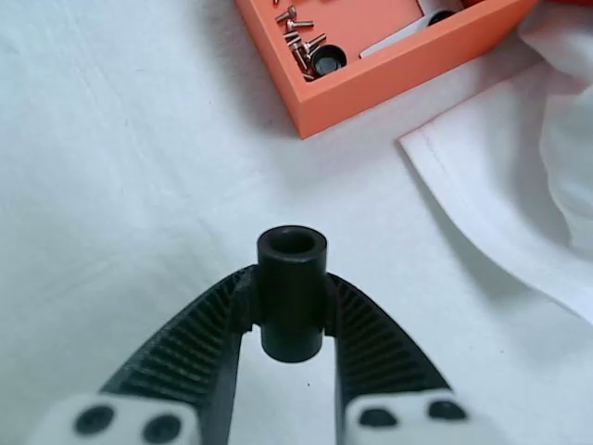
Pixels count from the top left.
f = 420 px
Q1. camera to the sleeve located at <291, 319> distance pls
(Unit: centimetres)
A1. About 12.4 centimetres from the camera.

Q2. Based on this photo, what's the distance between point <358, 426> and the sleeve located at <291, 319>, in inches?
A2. Roughly 2.1 inches in a straight line.

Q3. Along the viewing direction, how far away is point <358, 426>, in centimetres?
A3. It's about 7.2 centimetres away.

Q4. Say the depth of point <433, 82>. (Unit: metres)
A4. Close to 0.196 metres.

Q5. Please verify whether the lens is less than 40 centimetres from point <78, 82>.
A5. Yep.

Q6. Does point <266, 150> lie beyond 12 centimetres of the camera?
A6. Yep.

